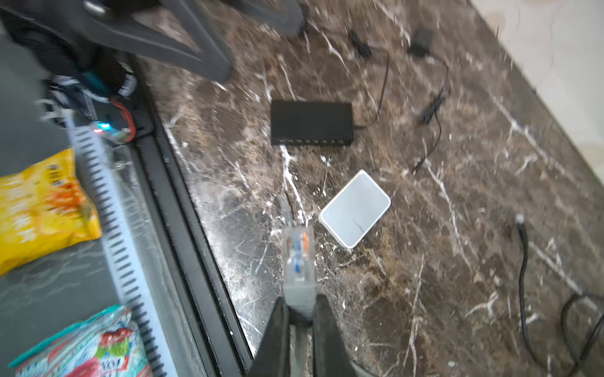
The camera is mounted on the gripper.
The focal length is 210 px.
Q: What depth would a depth sensor at the camera report for the white box at (356, 209)?
A. 32.9 cm
B. 19.8 cm
A: A
Q: What depth would a depth sensor at the camera report for the point at (157, 128)?
A. 34.6 cm
B. 149.2 cm
C. 71.8 cm
A: A
Q: What depth would a depth sensor at the camera report for the black switch at (312, 122)?
A. 35.1 cm
B. 18.4 cm
A: A
